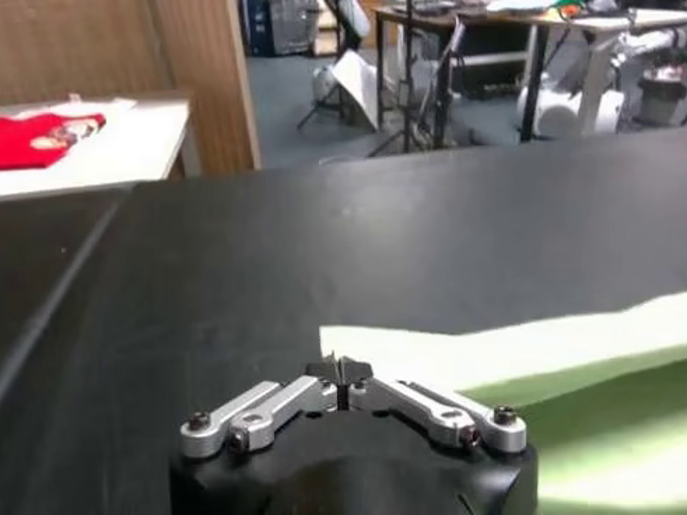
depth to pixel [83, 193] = 22.2 inches.
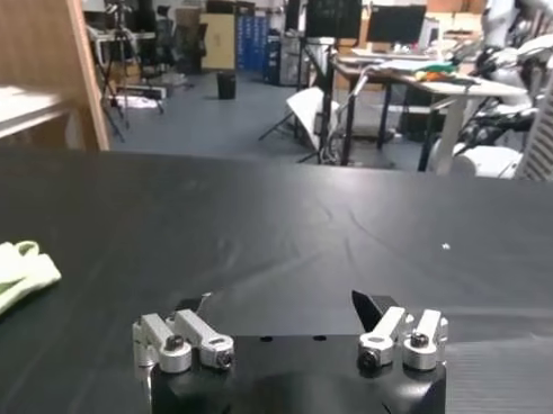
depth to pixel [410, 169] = 114.4 inches.
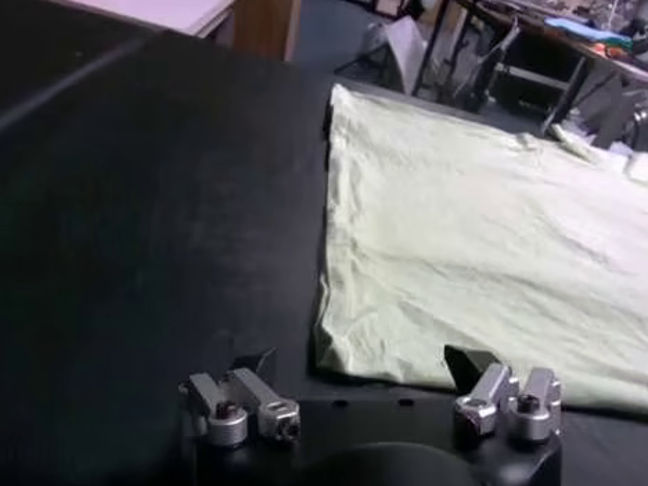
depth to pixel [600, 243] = 16.5 inches.
